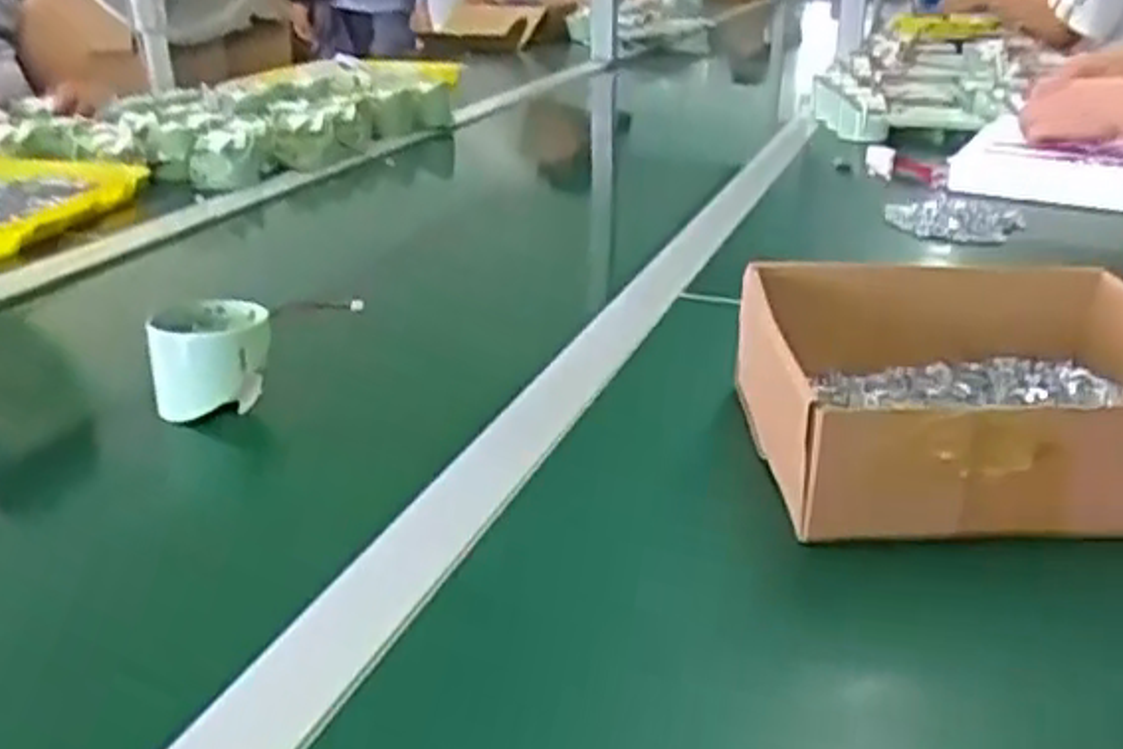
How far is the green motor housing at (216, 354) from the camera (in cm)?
65.0
